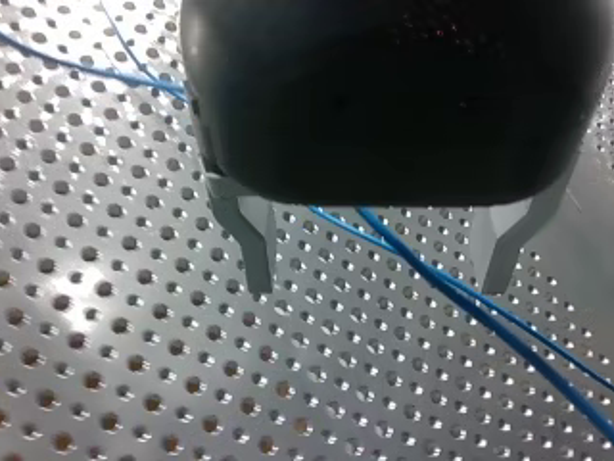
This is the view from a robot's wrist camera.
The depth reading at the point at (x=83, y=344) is 10.9 inches.
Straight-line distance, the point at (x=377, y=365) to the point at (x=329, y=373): 1.1 inches.
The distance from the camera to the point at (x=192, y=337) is 11.5 inches.
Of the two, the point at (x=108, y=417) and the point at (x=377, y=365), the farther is the point at (x=377, y=365).
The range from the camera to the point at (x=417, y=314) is 13.4 inches.
